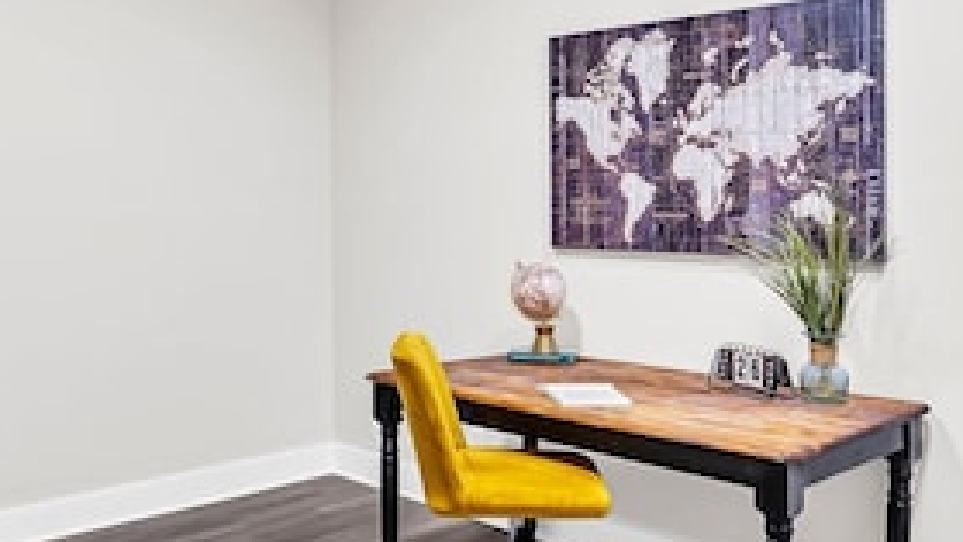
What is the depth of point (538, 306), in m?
3.60
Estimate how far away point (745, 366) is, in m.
3.06
